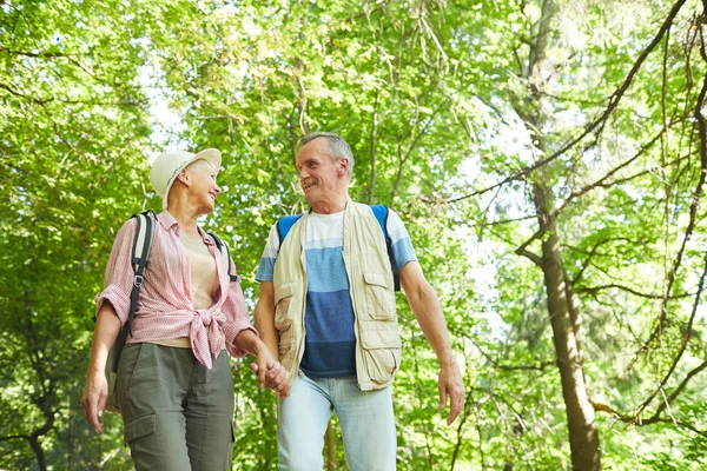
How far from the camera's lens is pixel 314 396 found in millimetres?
2980

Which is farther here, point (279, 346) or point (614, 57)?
point (614, 57)

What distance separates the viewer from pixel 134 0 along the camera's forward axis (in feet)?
26.2

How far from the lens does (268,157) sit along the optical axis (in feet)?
35.6

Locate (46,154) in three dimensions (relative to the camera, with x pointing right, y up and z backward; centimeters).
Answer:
(-417, 110, -1027)

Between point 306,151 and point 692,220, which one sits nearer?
point 306,151

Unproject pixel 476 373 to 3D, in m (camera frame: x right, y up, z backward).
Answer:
(2.05, -2.30, -12.57)

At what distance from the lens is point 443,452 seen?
1221 cm

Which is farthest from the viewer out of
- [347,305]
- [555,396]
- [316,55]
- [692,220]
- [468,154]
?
[555,396]

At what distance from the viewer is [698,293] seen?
4105 mm

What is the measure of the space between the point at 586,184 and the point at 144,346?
523 centimetres

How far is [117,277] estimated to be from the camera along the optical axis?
2867mm

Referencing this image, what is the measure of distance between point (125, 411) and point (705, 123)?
3.51m

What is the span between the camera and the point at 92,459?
1978 centimetres

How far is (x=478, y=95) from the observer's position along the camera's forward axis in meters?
11.6

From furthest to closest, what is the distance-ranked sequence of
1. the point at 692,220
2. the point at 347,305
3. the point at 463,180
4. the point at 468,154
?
the point at 463,180
the point at 468,154
the point at 692,220
the point at 347,305

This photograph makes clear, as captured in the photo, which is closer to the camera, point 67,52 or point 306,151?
point 306,151

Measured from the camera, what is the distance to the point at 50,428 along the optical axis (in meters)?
17.2

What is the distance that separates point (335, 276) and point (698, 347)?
6176 millimetres

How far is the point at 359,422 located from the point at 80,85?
8699 millimetres

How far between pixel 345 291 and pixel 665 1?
517 cm

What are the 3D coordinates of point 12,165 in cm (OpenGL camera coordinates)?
(-418, 86, -927)

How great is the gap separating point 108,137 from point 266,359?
731 centimetres
